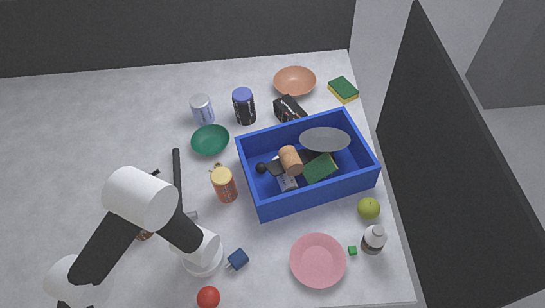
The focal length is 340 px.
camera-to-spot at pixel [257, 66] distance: 57 in.
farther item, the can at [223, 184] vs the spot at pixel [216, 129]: The spot at pixel [216, 129].
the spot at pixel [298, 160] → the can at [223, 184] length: 9 in.
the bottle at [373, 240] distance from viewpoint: 35 in.
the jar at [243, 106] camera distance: 46 in.
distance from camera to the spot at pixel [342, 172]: 44 in.
